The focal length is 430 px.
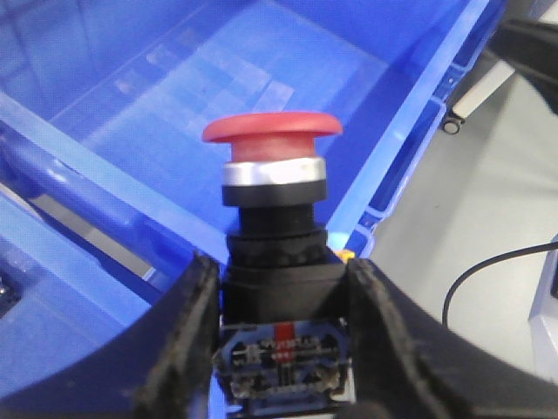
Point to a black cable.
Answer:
(486, 264)

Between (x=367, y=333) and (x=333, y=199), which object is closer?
(x=367, y=333)

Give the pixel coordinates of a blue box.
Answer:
(104,157)

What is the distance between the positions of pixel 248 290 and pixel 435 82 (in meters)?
0.294

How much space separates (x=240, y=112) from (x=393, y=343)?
1.467ft

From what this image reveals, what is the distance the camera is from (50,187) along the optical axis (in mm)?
272

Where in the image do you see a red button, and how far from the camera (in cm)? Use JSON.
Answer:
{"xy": [271, 137], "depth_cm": 9.9}

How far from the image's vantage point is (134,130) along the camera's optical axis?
1.499 feet

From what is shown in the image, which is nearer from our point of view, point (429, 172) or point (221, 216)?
point (221, 216)

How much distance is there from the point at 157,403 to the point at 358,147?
0.464 metres

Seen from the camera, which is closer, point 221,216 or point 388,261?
point 221,216

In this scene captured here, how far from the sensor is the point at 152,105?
479mm

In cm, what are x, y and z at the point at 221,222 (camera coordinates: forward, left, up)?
(42.3, 5.8, -3.2)

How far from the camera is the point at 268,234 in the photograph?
0.344 ft

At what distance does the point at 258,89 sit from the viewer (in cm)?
52.4

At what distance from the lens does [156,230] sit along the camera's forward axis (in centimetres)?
25.5

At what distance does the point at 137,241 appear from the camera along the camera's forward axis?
0.282 meters

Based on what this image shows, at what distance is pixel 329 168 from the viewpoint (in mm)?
482

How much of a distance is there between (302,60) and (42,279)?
39.2 centimetres

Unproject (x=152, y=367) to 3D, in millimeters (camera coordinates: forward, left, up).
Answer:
(63, 19, -26)
